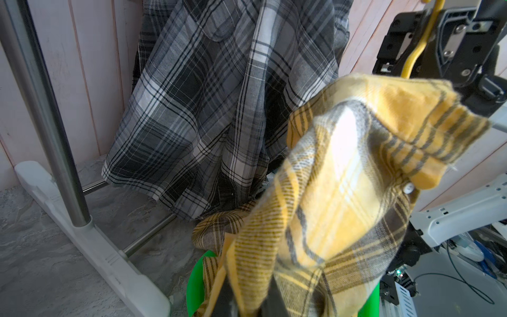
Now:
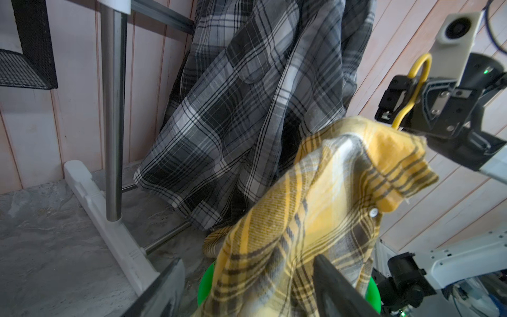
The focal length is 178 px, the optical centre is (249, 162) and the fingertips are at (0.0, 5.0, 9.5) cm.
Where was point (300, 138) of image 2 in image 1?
[286, 106]
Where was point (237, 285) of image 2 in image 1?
out of view
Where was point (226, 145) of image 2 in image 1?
[202, 124]
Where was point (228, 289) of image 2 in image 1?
out of view
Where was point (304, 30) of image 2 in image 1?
out of view
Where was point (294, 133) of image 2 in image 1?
[278, 100]
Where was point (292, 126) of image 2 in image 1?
[276, 91]
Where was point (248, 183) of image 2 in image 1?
[232, 165]
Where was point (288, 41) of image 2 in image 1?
out of view
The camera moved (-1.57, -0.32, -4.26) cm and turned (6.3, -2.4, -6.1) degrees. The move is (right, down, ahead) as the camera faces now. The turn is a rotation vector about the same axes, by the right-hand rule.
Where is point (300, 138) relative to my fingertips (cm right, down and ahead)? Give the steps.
In image 1: (286, 106)
Lens distortion: small
With the camera's turn undone = (286, 106) rotated by (-6.3, 2.4, 6.1) degrees = (297, 131)
Disparity in y = 131 - 138 = -7 px, too small to triangulate
Depth by eye: about 27.6 cm
Right of the camera: about 7.9 cm
Down from the camera: about -3.4 cm
From the fingertips = (right, down, depth) - fingertips = (7.9, -3.4, 27.6) - (0.0, 5.0, 9.5) = (7.9, -8.4, 18.1) cm
Between the fingers? no
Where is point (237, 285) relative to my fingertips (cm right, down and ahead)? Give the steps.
In image 1: out of view, so can't triangulate
Depth by eye: about 10.4 cm
Right of the camera: about -0.7 cm
Down from the camera: about 6.7 cm
From the fingertips = (right, down, depth) - fingertips = (-0.7, 6.7, 10.4) - (0.0, 5.0, 9.5) = (-0.7, 1.7, 0.9) cm
Between the fingers? no
